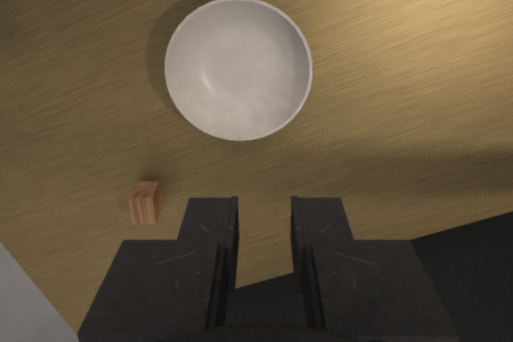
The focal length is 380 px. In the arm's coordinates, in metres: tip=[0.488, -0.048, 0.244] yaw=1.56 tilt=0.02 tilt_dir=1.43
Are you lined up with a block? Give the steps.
Block: pixel (145, 203)
Where the gripper would land: (257, 31)
Offset right in the picture ≈ -0.138 m
Offset up in the picture ≈ -0.196 m
Picture right, in the arm's axes = (cos(yaw), sin(yaw)) = (cos(1.56), sin(1.56)) = (0.011, 1.000)
Picture up, in the arm's axes = (-sin(yaw), cos(yaw)) = (-1.000, 0.011)
Move = offset right · picture right + offset up · picture up = -0.138 · (0.011, 1.000) + (-0.196) · (-1.000, 0.011) = (0.194, -0.140) m
Target = tip + move = (0.488, -0.048) + (0.194, -0.140) = (0.682, -0.188) m
Distance to move = √(0.194² + (-0.140)²) = 0.239 m
Lined up (within 0.02 m)? 0.239 ≥ 0.02, so no
